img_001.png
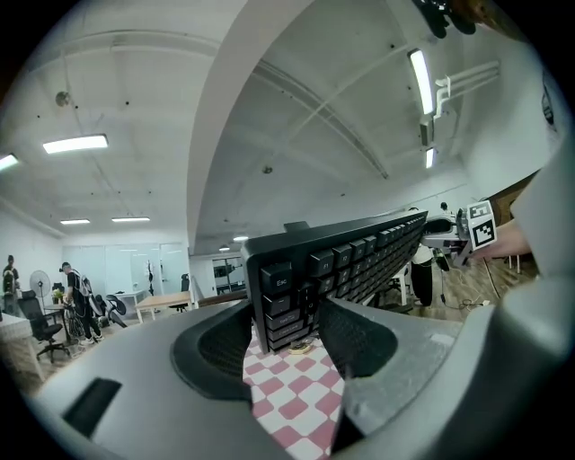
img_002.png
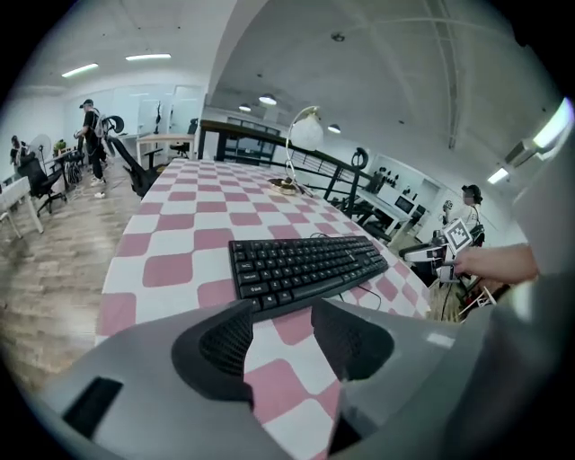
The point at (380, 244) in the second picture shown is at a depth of 1.7 ft.
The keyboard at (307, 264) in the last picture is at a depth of 0.8 ft.
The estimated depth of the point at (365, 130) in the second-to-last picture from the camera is 7.8 ft.
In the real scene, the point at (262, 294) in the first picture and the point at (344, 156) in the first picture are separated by 13.9 ft, point to point.
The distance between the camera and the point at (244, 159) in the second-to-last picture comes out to 9.4 ft.
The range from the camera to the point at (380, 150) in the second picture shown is 14.8 ft.
